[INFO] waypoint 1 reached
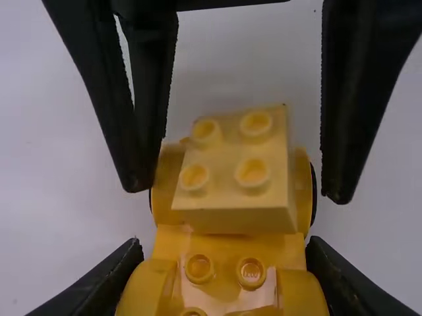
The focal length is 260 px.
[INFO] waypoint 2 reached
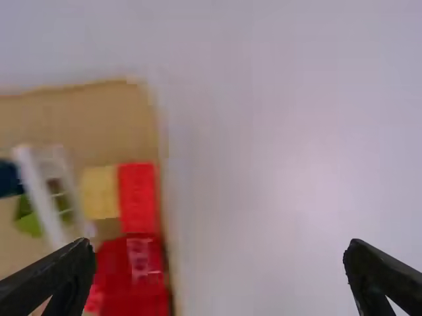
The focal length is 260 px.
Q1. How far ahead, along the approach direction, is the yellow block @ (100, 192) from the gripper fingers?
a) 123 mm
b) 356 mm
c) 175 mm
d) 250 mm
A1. a)

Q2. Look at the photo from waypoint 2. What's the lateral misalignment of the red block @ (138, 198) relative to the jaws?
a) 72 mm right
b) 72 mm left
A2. b)

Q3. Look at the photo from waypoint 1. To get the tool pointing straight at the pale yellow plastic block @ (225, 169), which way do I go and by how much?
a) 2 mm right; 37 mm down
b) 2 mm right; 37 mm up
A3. b)

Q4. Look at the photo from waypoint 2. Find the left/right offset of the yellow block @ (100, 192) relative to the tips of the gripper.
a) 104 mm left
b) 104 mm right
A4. a)

